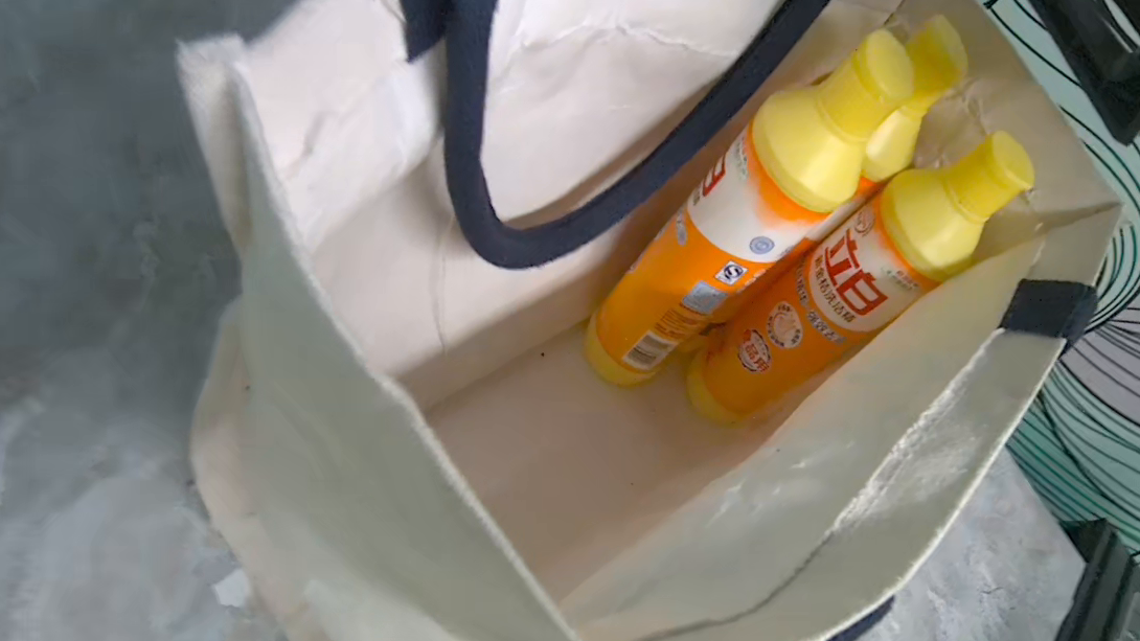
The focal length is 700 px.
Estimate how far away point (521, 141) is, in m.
0.274
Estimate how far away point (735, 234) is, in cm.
33.6
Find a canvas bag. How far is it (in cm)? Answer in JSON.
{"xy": [532, 14], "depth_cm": 21.8}
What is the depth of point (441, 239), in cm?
27.3
